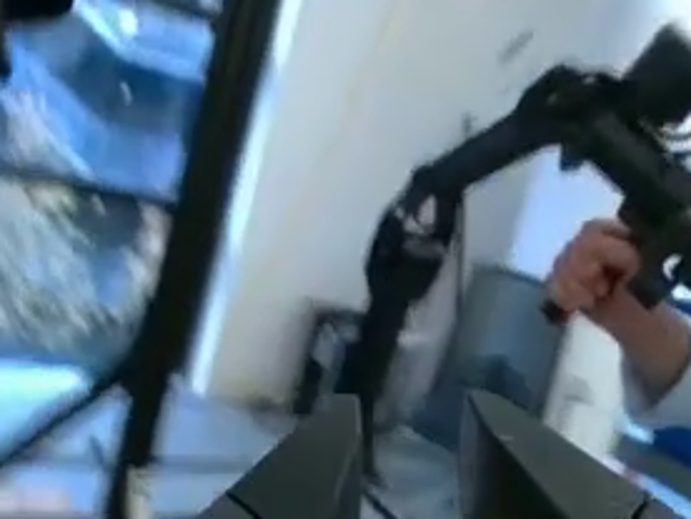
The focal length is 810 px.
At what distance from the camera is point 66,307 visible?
2719 mm

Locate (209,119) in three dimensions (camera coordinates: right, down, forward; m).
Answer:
(-0.130, -0.133, 0.776)

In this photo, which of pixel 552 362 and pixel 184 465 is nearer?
pixel 184 465

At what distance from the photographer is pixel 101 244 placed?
2.72 metres

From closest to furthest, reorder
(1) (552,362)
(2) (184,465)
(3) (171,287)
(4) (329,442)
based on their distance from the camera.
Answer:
(4) (329,442) < (3) (171,287) < (2) (184,465) < (1) (552,362)

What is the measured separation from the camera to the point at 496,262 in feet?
11.98

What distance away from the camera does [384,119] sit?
3.55 m

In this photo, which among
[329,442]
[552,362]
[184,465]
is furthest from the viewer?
[552,362]

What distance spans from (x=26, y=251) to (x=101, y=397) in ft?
6.59

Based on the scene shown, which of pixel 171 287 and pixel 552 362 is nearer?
pixel 171 287

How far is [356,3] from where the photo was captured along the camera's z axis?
3.40 metres

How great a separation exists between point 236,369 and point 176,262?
9.979 ft

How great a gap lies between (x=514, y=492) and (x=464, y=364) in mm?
3681

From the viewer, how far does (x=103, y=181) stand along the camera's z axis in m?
2.77

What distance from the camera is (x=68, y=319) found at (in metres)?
2.73

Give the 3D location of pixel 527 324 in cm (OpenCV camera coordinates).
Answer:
(79.6, 28.9, 356.2)

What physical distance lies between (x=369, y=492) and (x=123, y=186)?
164.8 centimetres

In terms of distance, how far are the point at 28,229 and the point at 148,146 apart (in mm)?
492

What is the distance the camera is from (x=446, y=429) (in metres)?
3.54

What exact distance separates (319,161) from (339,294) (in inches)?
24.70

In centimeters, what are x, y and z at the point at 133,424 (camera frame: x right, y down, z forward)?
(-20.9, 16.3, 79.2)

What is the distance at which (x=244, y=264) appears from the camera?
3.64 meters
